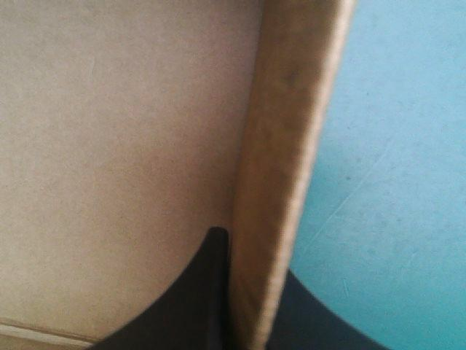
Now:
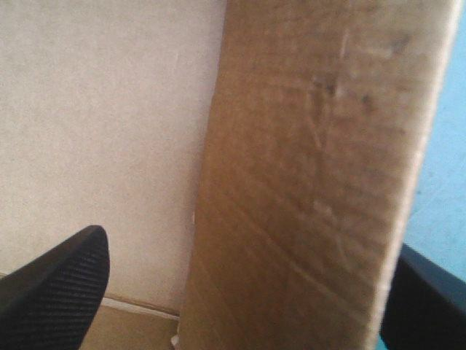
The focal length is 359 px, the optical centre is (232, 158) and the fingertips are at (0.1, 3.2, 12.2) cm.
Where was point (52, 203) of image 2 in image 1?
out of view
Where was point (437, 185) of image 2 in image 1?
[365, 170]
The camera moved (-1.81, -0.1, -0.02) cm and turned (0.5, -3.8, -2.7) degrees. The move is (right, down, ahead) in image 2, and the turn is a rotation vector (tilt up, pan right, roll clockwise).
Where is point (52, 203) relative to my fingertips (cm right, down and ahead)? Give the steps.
Match in image 1: out of view, so can't triangulate
Depth by eye ≈ 19.3 cm
Right of the camera ≈ -9.5 cm
Down from the camera ≈ 2.4 cm
From the fingertips = (right, down, depth) - fingertips = (-9.5, 2.4, 19.3) - (0.1, 3.2, 12.2) = (-9.6, -0.8, 7.1) cm
Is that point where the fingertips would close? no
